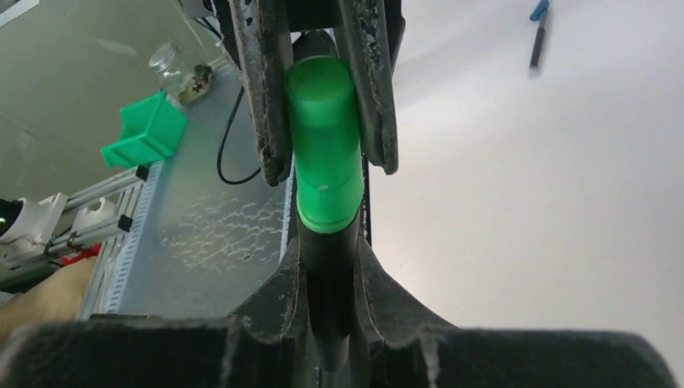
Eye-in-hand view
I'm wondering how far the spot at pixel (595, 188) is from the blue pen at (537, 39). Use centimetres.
22.3

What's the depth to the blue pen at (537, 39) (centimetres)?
49.9

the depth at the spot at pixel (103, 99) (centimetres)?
151.1

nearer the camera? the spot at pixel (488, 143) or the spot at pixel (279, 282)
spot at pixel (279, 282)

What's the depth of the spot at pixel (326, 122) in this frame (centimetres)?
9.5

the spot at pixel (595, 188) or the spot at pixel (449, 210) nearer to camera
spot at pixel (595, 188)

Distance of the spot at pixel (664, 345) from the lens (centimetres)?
30.0

